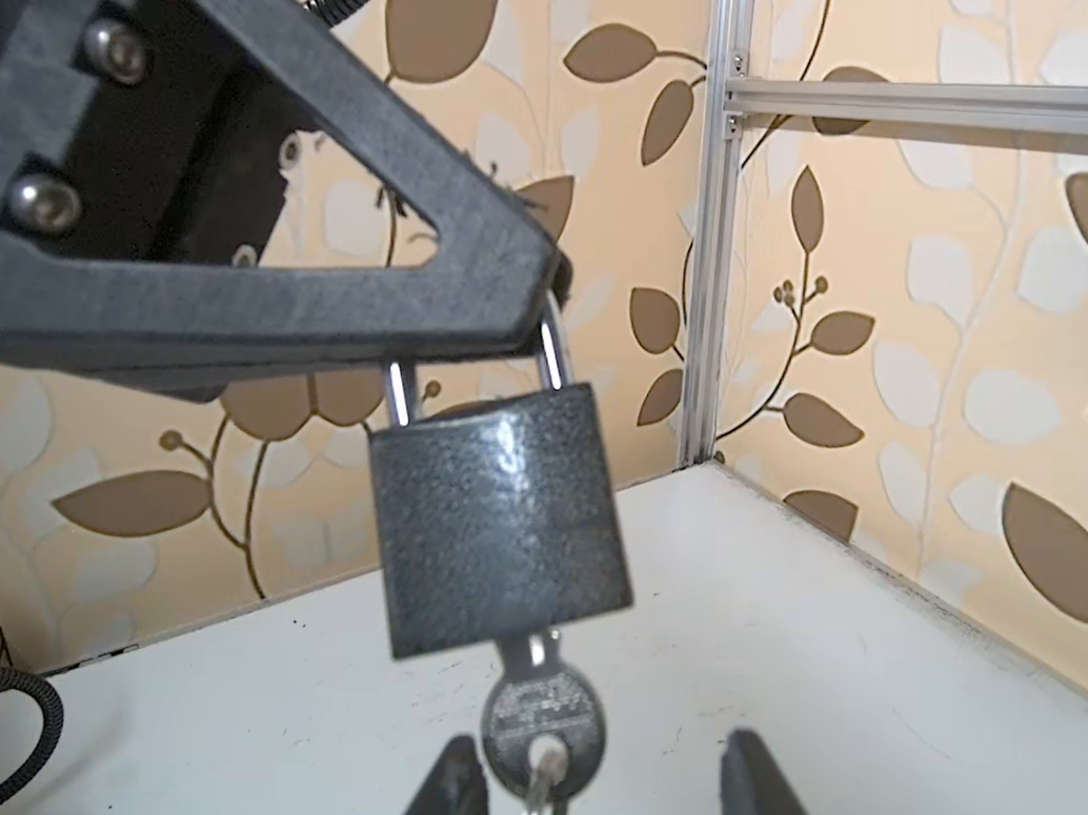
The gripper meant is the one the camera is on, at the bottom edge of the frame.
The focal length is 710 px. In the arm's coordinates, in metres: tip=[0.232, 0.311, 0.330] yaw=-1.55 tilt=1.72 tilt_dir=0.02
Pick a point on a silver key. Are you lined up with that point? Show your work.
Silver key: pixel (542, 714)
Going straight down, the gripper lands at: (598, 771)
Gap right in the image ≈ -0.007 m
Gap up in the image ≈ -0.001 m
Image right, in the arm's axes = (cos(yaw), sin(yaw)) = (cos(-1.55), sin(-1.55)) = (0.021, -1.000)
Image up, in the arm's axes = (-sin(yaw), cos(yaw)) = (1.000, 0.021)
Move = gap right × image right + gap up × image up = -0.007 × (0.021, -1.000) + (-0.001) × (1.000, 0.021) = (-0.001, 0.007) m
New position = tip + move = (0.232, 0.311) + (-0.001, 0.007) = (0.231, 0.318) m
Length of the move = √((-0.001)² + 0.007²) = 0.007 m
Lined up (within 0.02 m)? 0.007 < 0.02, so yes
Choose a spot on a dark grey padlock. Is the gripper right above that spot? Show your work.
Dark grey padlock: pixel (500, 520)
Going straight down, the gripper lands at: (598, 771)
Gap right in the image ≈ -0.014 m
Gap up in the image ≈ 0.006 m
Image right, in the arm's axes = (cos(yaw), sin(yaw)) = (cos(-1.55), sin(-1.55)) = (0.021, -1.000)
Image up, in the arm's axes = (-sin(yaw), cos(yaw)) = (1.000, 0.021)
Move = gap right × image right + gap up × image up = -0.014 × (0.021, -1.000) + 0.006 × (1.000, 0.021) = (0.006, 0.014) m
New position = tip + move = (0.232, 0.311) + (0.006, 0.014) = (0.238, 0.325) m
Length of the move = √(0.006² + 0.014²) = 0.015 m
Lined up (within 0.02 m)? 0.015 < 0.02, so yes
